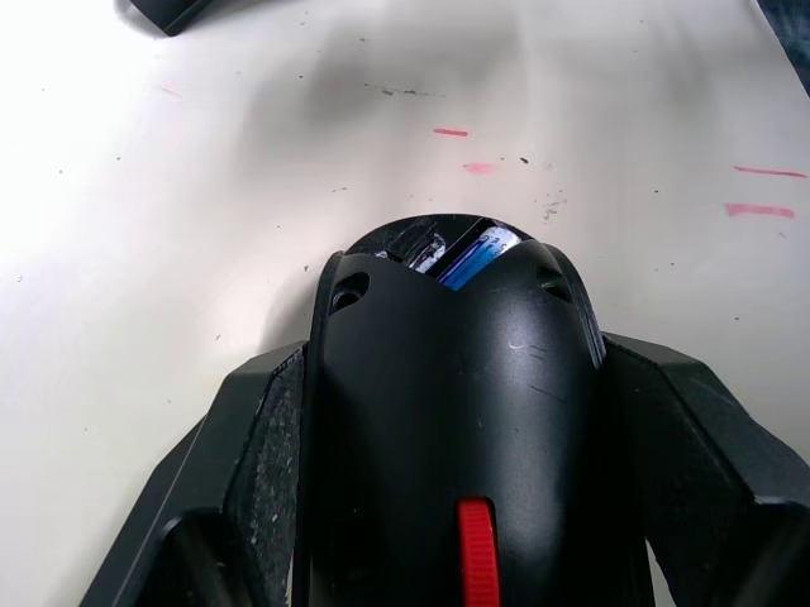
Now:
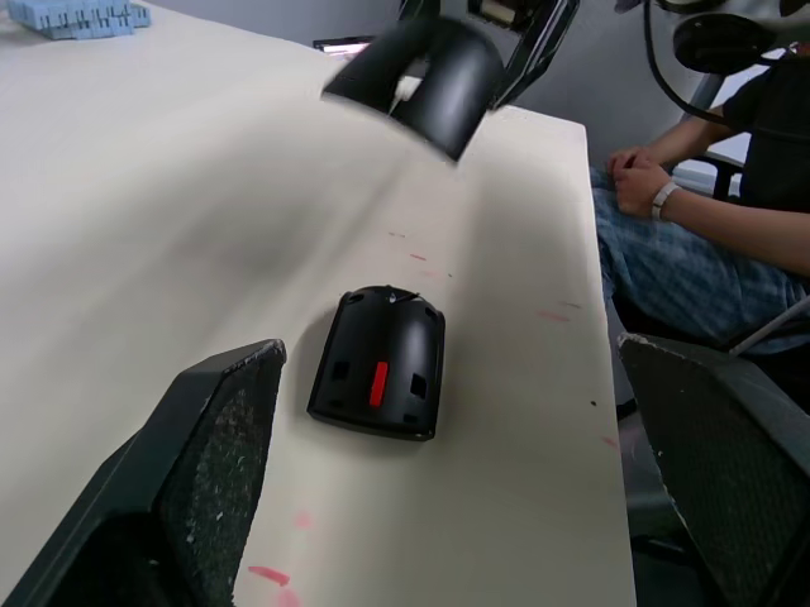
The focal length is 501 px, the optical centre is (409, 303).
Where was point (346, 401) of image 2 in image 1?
out of view
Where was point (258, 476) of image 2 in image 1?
on the gripper
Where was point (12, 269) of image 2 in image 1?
out of view
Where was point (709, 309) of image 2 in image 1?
out of view
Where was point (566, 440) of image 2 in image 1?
out of view
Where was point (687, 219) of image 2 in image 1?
out of view
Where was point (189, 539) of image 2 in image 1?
on the gripper
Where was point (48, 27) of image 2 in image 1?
out of view
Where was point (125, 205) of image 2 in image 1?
out of view
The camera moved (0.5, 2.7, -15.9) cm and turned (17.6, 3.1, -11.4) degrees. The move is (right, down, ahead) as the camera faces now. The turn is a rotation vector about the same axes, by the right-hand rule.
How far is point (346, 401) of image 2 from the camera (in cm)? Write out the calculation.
In image 1: out of view, so can't triangulate
Depth ≈ 21.2 cm
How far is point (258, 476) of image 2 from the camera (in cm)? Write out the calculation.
In image 1: it moves with the camera, so can't triangulate
Depth ≈ 8.6 cm
